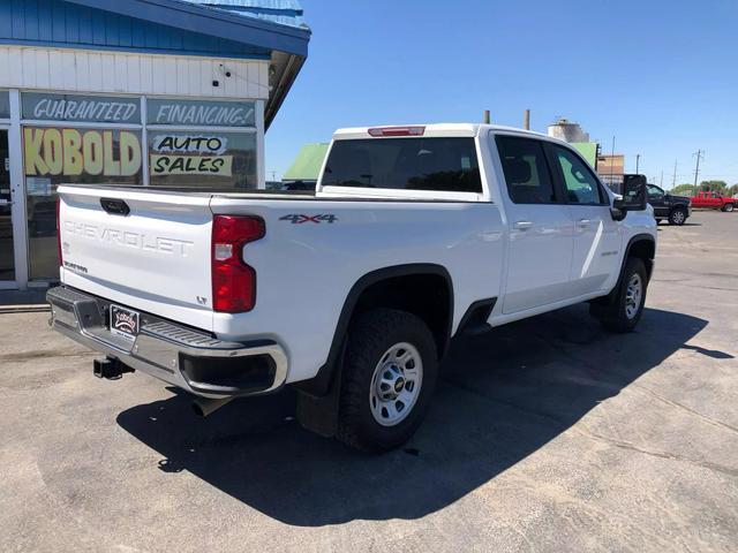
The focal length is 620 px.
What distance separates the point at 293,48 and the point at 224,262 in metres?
6.49

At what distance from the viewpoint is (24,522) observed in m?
3.02

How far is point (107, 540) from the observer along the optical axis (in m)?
2.88

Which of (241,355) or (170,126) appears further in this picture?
(170,126)

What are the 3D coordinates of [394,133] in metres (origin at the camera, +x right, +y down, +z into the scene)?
(0.21, -1.17, 5.10)

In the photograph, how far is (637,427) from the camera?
14.2ft

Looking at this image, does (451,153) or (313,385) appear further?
(451,153)

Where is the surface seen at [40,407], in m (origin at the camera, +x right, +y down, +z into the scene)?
(-2.34, 0.93, 4.45)

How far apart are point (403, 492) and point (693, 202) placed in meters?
47.7

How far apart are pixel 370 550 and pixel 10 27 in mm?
8243

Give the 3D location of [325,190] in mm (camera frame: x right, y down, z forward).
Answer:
(-385, -765, 5559)

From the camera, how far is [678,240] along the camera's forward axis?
813 inches

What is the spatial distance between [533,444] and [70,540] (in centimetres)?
271

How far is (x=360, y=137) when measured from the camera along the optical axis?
537 centimetres

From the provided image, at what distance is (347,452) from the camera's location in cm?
390

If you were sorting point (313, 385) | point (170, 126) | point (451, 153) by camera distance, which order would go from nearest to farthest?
point (313, 385)
point (451, 153)
point (170, 126)

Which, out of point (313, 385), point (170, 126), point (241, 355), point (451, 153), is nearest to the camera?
point (241, 355)

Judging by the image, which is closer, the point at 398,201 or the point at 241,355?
the point at 241,355

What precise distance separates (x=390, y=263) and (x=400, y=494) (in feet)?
4.17

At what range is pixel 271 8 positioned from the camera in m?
8.69

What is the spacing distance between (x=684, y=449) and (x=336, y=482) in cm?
226

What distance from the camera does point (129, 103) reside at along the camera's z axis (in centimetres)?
876

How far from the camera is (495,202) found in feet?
14.6
